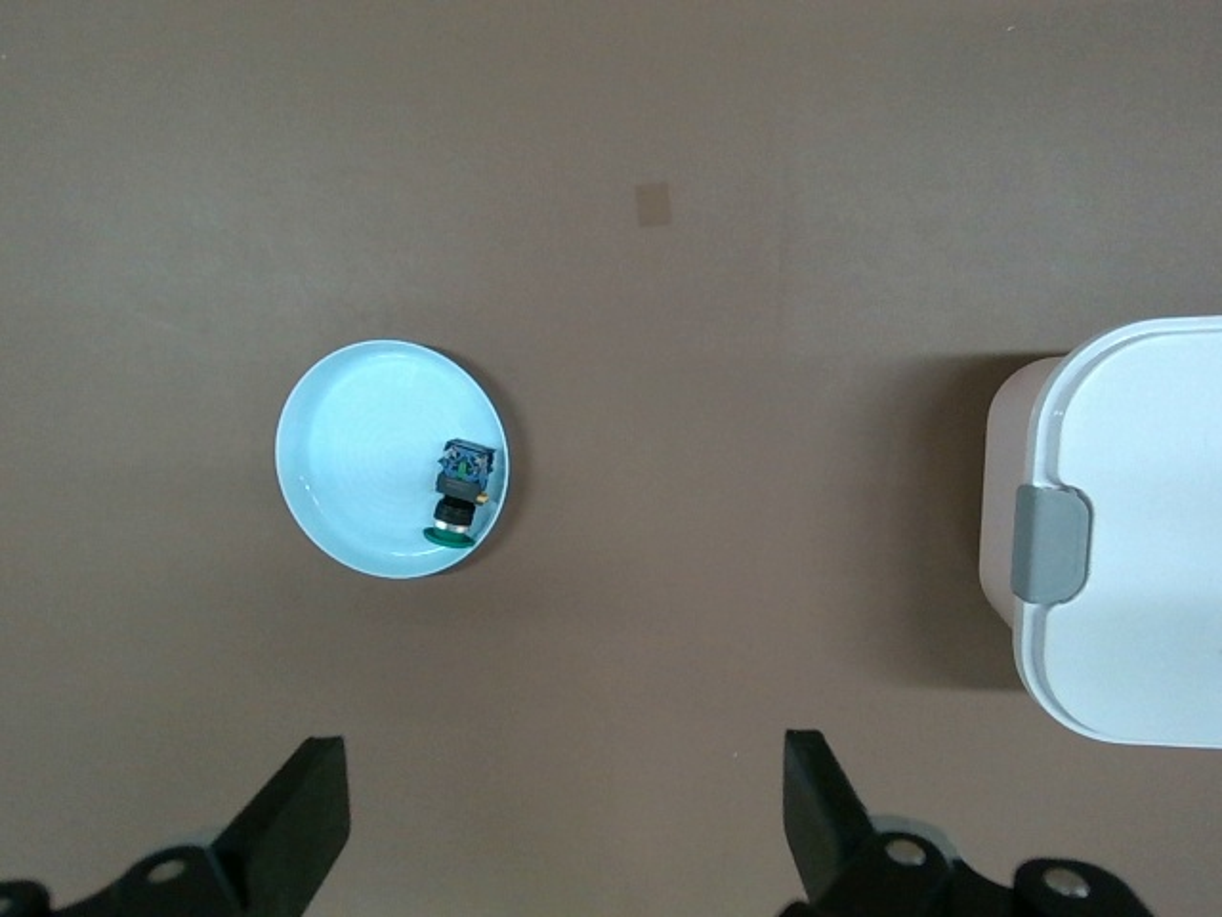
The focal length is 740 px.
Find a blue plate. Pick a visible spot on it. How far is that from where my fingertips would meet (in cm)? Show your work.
Where the fingertips would meet: pixel (570, 746), depth ≈ 16.4 cm
Blue plate: pixel (371, 415), depth ≈ 57.4 cm
Forward = object depth − fingertip depth = 57.4 − 16.4 = 41.0 cm
Right of the fingertips ≈ -18.0 cm
Down from the fingertips ≈ -10.2 cm
Distance = √(forward² + right² + down²) = √(41.0² + (-18.0)² + (-10.2)²) = 45.9 cm
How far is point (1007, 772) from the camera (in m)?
0.57
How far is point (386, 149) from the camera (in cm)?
54.1
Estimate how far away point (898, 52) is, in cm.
49.8
